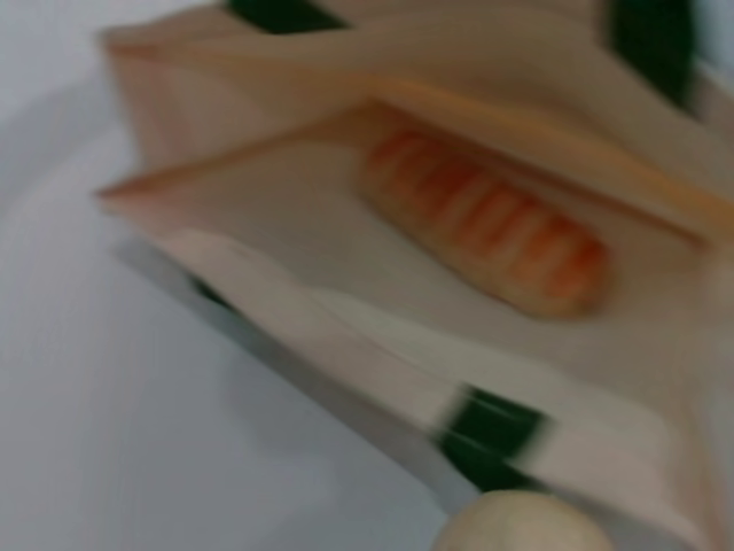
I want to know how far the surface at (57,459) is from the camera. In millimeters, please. 291 mm
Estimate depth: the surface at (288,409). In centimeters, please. 30.8 cm
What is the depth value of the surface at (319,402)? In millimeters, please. 310 mm
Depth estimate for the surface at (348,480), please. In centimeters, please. 28.7 cm
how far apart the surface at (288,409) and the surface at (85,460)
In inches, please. 3.4 in
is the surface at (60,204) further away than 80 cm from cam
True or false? false
